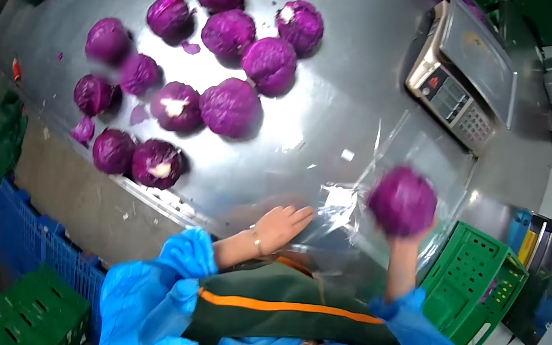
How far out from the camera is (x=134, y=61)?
37.8cm

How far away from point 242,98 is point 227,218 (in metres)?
0.272

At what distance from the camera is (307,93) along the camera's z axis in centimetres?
49.4

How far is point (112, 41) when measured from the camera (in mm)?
359

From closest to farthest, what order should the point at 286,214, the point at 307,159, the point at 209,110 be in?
1. the point at 209,110
2. the point at 286,214
3. the point at 307,159

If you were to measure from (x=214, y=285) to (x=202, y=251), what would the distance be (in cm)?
10.7

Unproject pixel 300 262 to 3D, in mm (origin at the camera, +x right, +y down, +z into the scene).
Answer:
(58, 212, 520)

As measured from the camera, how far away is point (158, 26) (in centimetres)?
37.4

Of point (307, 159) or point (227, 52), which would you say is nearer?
point (227, 52)

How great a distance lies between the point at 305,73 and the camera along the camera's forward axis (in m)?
0.488

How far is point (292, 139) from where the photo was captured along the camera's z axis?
1.654ft

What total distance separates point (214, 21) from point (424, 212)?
474 mm

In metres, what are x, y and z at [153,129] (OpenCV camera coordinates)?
(-0.278, -0.100, 0.477)

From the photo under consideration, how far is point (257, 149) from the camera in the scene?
19.91 inches

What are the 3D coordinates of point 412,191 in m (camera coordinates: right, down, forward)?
(0.178, 0.023, 0.267)

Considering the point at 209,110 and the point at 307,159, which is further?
the point at 307,159

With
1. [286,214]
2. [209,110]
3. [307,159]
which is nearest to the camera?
[209,110]

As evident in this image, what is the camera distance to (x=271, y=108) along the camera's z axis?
1.620 feet

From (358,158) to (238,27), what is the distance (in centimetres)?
37.6

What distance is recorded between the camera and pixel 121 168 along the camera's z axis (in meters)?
0.415

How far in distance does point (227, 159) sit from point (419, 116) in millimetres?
487

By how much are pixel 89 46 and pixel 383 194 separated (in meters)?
0.655
